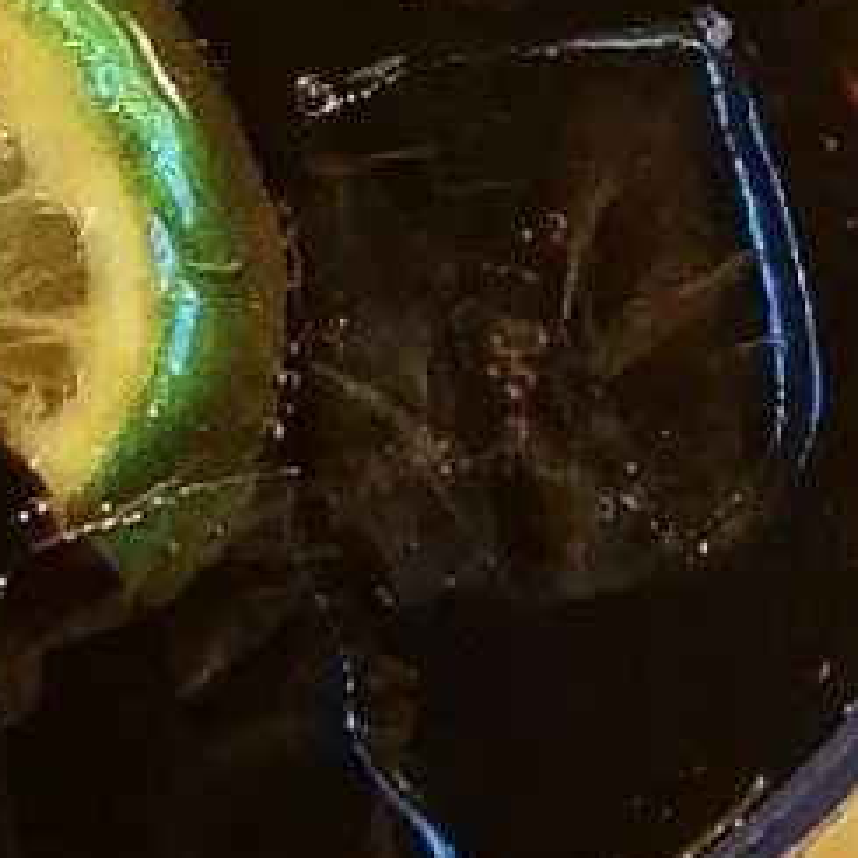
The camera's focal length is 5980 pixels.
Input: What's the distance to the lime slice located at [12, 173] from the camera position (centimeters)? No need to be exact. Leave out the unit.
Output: 31
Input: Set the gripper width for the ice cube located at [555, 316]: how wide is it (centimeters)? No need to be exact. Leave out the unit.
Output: 3
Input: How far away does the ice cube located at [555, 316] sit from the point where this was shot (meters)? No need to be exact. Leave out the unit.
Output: 0.32
